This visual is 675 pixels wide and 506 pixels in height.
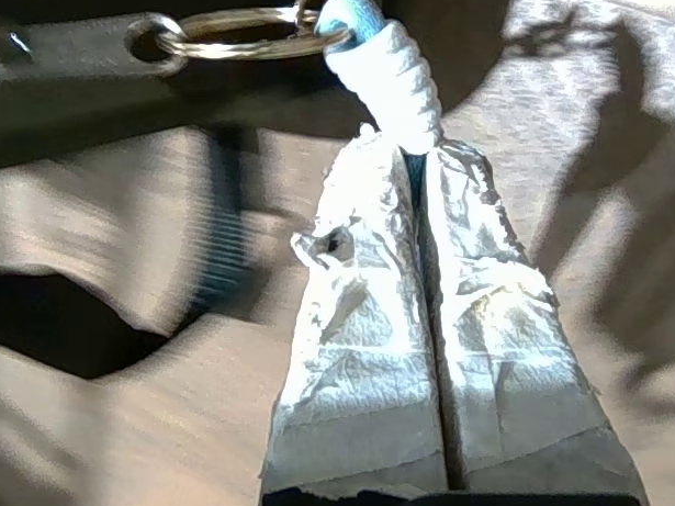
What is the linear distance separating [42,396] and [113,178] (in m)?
0.15

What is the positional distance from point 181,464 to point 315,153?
0.582 feet

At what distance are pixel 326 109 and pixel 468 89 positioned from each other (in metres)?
0.05

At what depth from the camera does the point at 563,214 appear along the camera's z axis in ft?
0.70

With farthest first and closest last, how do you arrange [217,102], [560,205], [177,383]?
[177,383] → [560,205] → [217,102]

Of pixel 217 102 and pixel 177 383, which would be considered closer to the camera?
pixel 217 102

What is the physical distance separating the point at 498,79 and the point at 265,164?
9.5 cm

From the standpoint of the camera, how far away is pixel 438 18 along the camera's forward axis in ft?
0.70

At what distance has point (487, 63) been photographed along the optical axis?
0.690 ft

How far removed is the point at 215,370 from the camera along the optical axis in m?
0.31

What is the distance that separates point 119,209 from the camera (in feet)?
1.02

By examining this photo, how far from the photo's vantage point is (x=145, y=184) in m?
0.30

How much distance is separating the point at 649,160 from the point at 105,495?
0.32 m

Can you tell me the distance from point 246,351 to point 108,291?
0.271ft

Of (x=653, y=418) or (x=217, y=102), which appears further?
(x=653, y=418)

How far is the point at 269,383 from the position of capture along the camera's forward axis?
300 mm

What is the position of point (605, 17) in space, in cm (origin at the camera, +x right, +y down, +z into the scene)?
(7.4, -6.5, 18.9)

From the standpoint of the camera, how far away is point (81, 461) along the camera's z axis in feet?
1.27

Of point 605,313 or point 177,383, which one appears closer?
point 605,313

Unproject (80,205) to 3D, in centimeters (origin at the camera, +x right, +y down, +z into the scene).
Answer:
(-11.7, -2.2, 32.3)

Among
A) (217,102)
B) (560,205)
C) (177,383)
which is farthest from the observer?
(177,383)

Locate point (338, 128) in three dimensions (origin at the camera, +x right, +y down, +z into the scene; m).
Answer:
(0.000, -0.043, 0.245)

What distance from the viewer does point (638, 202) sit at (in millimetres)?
201
